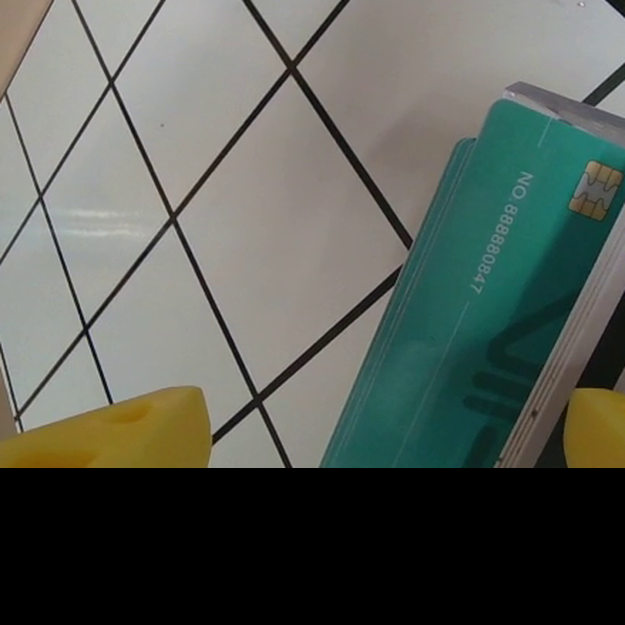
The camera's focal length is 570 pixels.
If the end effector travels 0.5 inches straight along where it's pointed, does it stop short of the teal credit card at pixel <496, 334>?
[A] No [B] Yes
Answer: [B] Yes
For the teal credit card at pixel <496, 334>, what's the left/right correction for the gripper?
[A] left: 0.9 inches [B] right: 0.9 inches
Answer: [B] right: 0.9 inches
